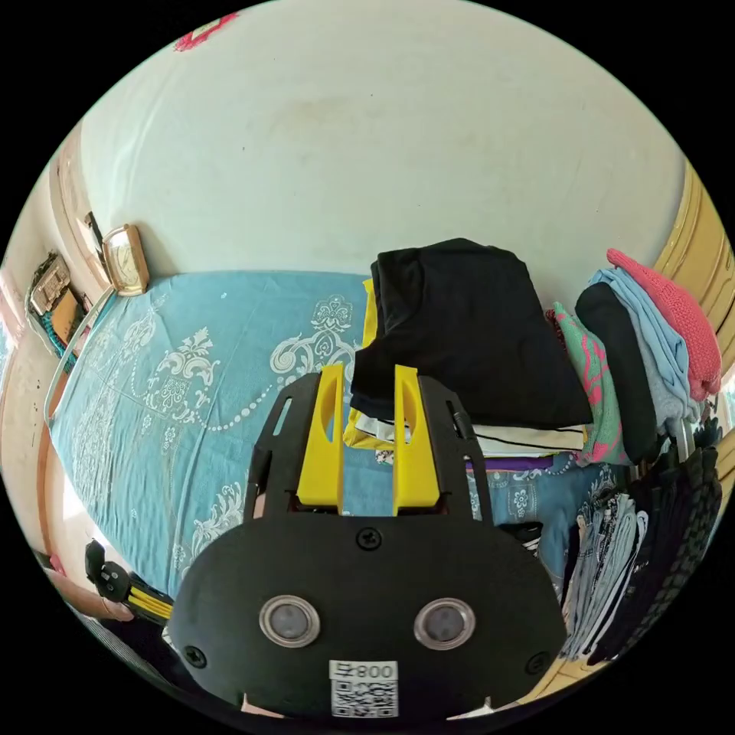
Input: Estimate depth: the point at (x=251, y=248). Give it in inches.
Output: ~23 inches
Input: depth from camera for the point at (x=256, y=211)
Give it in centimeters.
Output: ~48 centimeters
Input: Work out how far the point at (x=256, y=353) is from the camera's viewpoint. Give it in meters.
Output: ~0.48 meters
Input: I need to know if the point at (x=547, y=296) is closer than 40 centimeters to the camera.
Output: no
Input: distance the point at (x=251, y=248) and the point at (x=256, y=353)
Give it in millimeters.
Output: ~410 millimeters
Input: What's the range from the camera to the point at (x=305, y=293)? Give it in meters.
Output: ~0.59 meters
